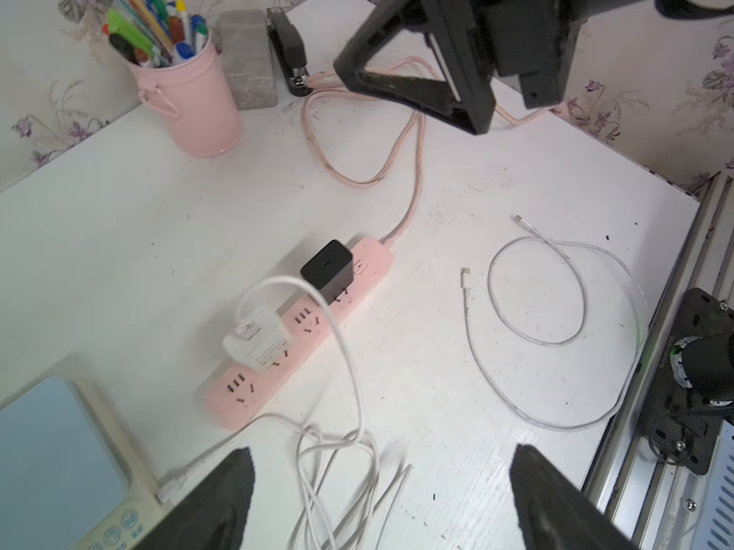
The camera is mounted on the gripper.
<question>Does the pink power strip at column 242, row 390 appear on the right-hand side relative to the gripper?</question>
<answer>no</answer>
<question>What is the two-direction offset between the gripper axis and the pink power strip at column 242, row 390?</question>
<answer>It's 13.3 cm left and 13.2 cm down.</answer>
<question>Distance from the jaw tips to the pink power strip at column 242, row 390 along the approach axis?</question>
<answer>Roughly 16.3 cm ahead of the tips.</answer>
